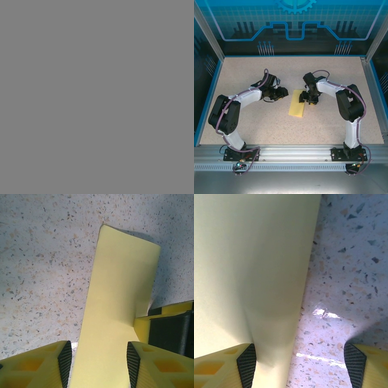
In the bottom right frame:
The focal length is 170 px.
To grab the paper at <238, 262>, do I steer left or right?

Left

